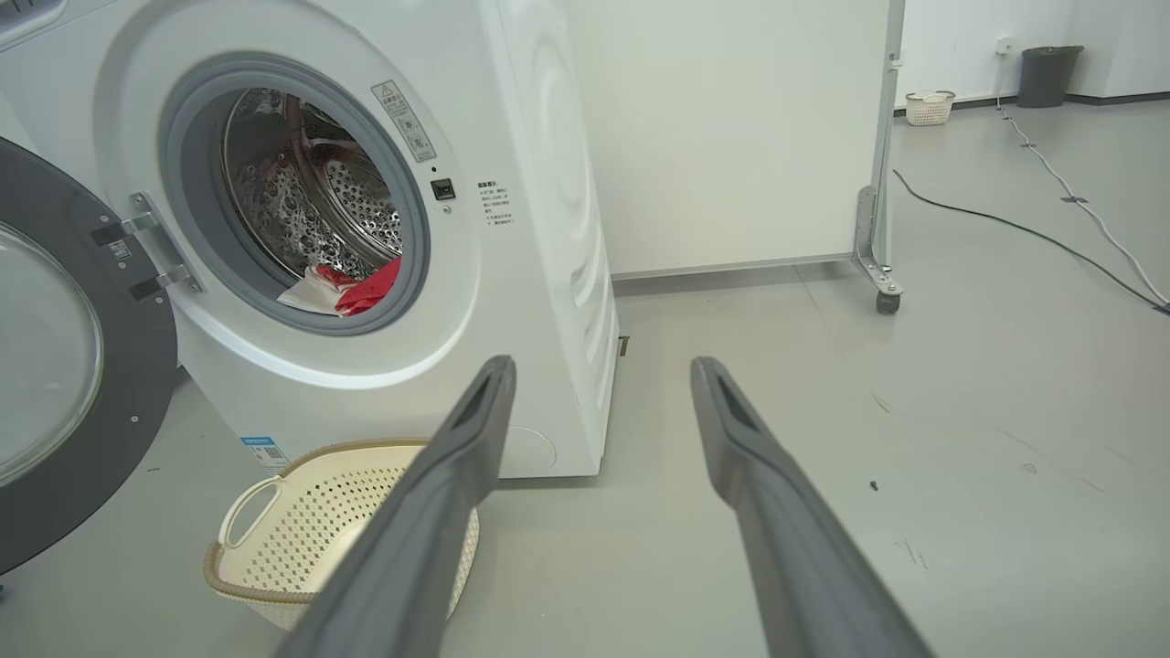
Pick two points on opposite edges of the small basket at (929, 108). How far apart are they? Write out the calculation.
Actual size ≈ 22.3 cm
Edge pixels: (906, 107), (951, 109)
Size in the image = √((951 - 906)² + (109 - 107)²) = 45 px
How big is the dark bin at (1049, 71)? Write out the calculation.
Actual size ≈ 27.4 cm
Edge pixels: (1046, 107), (1052, 47)
Size in the image = √((1052 - 1046)² + (107 - 47)²) = 60 px
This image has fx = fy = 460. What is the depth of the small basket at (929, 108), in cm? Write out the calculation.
Distance from the camera = focal length · actual size / size in the image = 460 · 22.3 / 45 = 228.0 cm
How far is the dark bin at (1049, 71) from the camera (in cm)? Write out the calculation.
Distance from the camera = focal length · actual size / size in the image = 460 · 27.4 / 60 = 210.1 cm
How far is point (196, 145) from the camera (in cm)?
52.0
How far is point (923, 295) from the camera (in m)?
1.012
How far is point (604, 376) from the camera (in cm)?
81.6
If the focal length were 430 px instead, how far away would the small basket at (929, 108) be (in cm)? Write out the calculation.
Distance from the camera = focal length · actual size / size in the image = 430 · 22.3 / 45 = 213.1 cm
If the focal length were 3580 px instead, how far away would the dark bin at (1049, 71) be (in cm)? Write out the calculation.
Distance from the camera = focal length · actual size / size in the image = 3580 · 27.4 / 60 = 1634.9 cm
